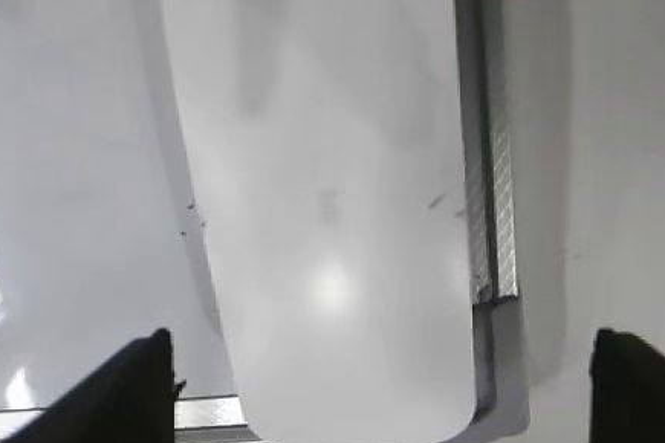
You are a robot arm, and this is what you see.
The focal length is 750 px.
Q: need to line up on the blackboard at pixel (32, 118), how much each way
[millimeters] Digits only. Use signs: + is right and down.
A: -89, -17
Q: Distance the end effector must still advance to draw even with the blackboard? [millimeters] Digits only.
A: 96
Q: whats the distance gripper tips -> the eraser
[millimeters] Digits only.
A: 61
